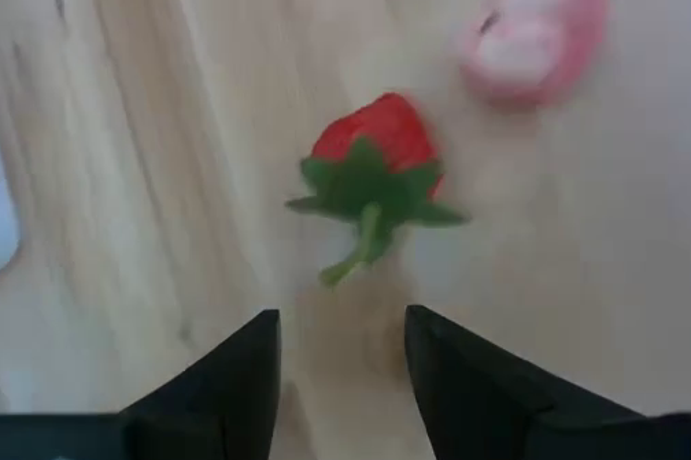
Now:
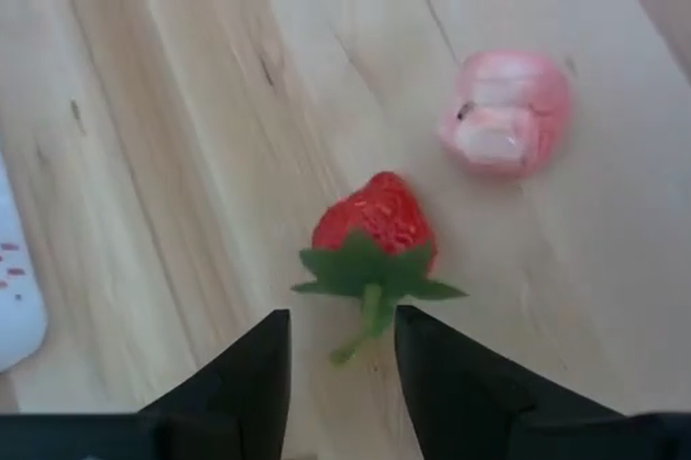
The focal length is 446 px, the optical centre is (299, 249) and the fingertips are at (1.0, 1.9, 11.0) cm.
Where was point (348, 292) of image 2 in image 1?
[345, 211]
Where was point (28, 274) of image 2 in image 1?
[0, 182]
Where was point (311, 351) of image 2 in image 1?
[300, 271]
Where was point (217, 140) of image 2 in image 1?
[214, 51]
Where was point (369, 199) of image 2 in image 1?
[376, 115]
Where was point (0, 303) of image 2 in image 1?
out of view
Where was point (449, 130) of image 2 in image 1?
[469, 46]
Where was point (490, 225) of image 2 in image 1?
[498, 154]
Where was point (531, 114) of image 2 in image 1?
[561, 27]
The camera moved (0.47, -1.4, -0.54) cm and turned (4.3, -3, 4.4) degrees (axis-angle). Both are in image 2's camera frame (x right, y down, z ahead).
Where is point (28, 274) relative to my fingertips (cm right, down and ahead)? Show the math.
Match in image 1: (0, 182)
Lens distortion: small
With the camera's turn undone = (0, 182) rotated by (-4.3, 3, -4.4) degrees = (32, 239)
Parallax in y = 239 − 274 = -35 px
Pixels from centre = 239 − 249 = -10 px
Depth = (focal length × move down − pixels from centre × move ahead) / parallax = (446 × (-1.4) − (-10) × (-0.54)) / (-35) = (-624.4 − 5.4) / (-35) = -629.8 / (-35) = 18.0 cm
Right of the camera ≈ -11.1 cm
Down from the camera ≈ 1.0 cm
Offset = (right, down, depth) − fingertips = (-11.1, 1.0, 18.0) − (1.0, 1.9, 11.0) = (-12.1, -0.9, 7.0) cm
If I closed now, would that point be between the fingertips? no
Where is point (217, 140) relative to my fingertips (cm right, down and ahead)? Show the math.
Match in image 1: (214, 51)
Lens distortion: small
With the camera's turn undone = (214, 51) rotated by (-4.3, 3, -4.4) degrees = (227, 97)
Parallax in y = 97 − 140 = -43 px
Pixels from centre = 97 − 249 = -152 px
Depth = (focal length × move down − pixels from centre × move ahead) / parallax = (446 × (-1.4) − (-152) × (-0.54)) / (-43) = (-624.4 − 82.08) / (-43) = -706.48 / (-43) = 16.4 cm
Right of the camera = (x − centre x) × depth / focal length = (217 − 299) × 16.4 / 446 = -3.0 cm
Down from the camera = (y − centre y) × depth / focal length = (140 − 249) × 16.4 / 446 = -4.0 cm
Offset = (right, down, depth) − fingertips = (-3.0, -4.0, 16.4) − (1.0, 1.9, 11.0) = (-4.0, -5.9, 5.4) cm
If I closed now, would that point be between the fingertips? no
